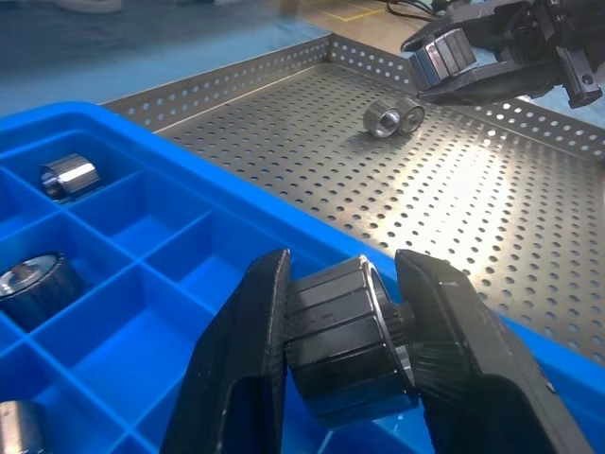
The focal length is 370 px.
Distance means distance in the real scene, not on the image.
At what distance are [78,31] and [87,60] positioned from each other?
0.295 ft

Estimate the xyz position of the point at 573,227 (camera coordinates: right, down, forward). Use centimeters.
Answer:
(23.8, 0.0, 32.2)

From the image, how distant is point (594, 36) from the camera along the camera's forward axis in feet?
0.636

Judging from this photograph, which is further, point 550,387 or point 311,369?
point 311,369

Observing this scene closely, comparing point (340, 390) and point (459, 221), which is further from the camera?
point (459, 221)

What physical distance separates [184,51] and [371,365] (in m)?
0.481

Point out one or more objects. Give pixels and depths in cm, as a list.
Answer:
- metal roller (345, 335): 7.6 cm

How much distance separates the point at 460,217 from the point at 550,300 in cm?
9.0

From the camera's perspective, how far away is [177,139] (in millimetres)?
326

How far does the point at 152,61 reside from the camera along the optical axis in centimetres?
41.6

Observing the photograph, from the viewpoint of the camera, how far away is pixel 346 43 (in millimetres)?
526

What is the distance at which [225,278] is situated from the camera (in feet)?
0.703

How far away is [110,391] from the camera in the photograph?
15.8 cm

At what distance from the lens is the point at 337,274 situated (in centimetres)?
8.9

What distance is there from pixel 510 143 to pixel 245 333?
1.532 ft

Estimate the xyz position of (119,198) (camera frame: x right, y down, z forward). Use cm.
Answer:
(-10.5, -1.7, 21.4)

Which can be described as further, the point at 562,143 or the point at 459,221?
the point at 562,143

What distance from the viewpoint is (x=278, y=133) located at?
1.187ft
